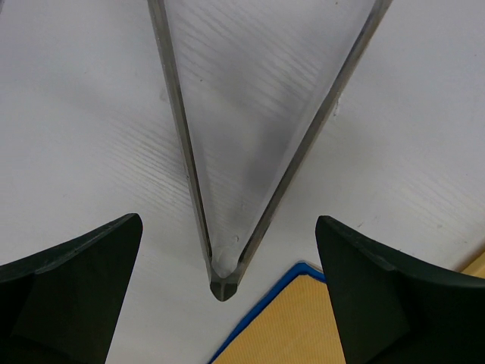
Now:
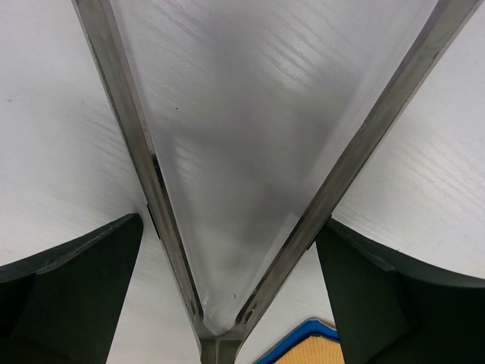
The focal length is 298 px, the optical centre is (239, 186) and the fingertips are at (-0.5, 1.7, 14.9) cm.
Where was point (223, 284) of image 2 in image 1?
[228, 227]
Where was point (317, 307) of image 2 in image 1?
[304, 250]
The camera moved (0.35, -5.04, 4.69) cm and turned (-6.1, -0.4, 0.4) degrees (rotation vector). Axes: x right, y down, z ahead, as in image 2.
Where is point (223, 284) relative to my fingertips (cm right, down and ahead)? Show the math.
Same point in image 1: (228, 227)
Lens distortion: small
With the camera's turn undone = (228, 227) rotated by (6.1, 0.4, -0.4) degrees = (230, 195)
Disparity in y = 195 - 284 = -89 px
Pixels from centre = 195 - 186 = 9 px
Depth = (focal length * move down - pixels from centre * move ahead) / disparity = (298 * (-5.04) - 9 * 4.69) / (-89) = (-1501.92 - 42.21) / (-89) = -1544.13 / (-89) = 17.3 cm
Right of the camera = (x - centre x) * depth / focal length = (223 - 239) * 17.3 / 298 = -0.9 cm
Down from the camera = (y - centre y) * depth / focal length = (284 - 186) * 17.3 / 298 = 5.7 cm
Offset = (right, down, depth) - fingertips = (-0.9, 5.7, 17.3) - (-0.5, 1.7, 14.9) = (-0.4, 4.0, 2.4) cm
Between the fingers? no
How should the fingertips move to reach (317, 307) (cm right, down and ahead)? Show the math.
Same point in image 1: (304, 250)
Lens distortion: small
With the camera's turn undone = (304, 250) rotated by (6.1, 0.4, -0.4) degrees = (305, 217)
Disparity in y = 217 - 307 = -90 px
Pixels from centre = 217 - 186 = 31 px
Depth = (focal length * move down - pixels from centre * move ahead) / disparity = (298 * (-5.04) - 31 * 4.69) / (-90) = (-1501.92 - 145.39) / (-90) = -1647.31 / (-90) = 18.3 cm
Right of the camera = (x - centre x) * depth / focal length = (317 - 239) * 18.3 / 298 = 4.8 cm
Down from the camera = (y - centre y) * depth / focal length = (307 - 186) * 18.3 / 298 = 7.4 cm
Offset = (right, down, depth) - fingertips = (4.8, 7.4, 18.3) - (-0.5, 1.7, 14.9) = (5.3, 5.7, 3.4) cm
Between the fingers? no
